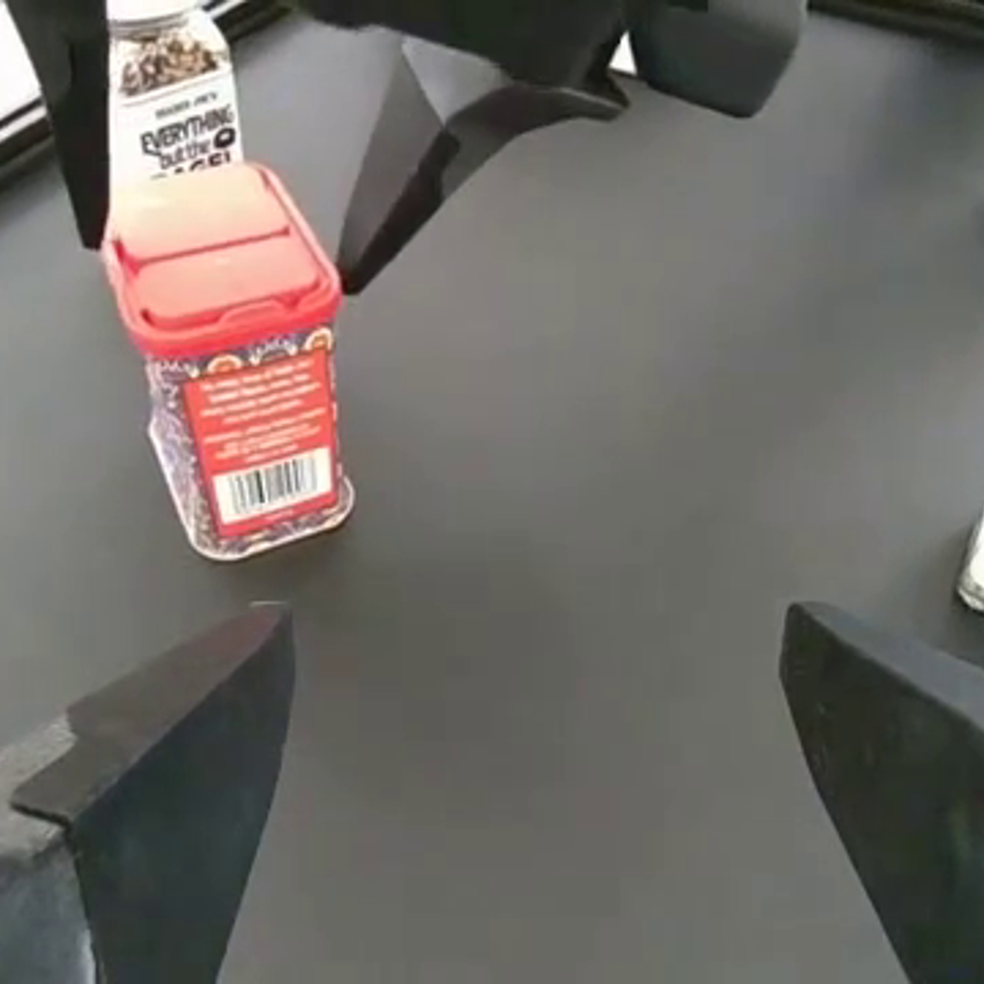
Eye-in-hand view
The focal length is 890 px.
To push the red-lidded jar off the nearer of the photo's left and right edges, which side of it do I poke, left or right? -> right
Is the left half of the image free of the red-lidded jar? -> no
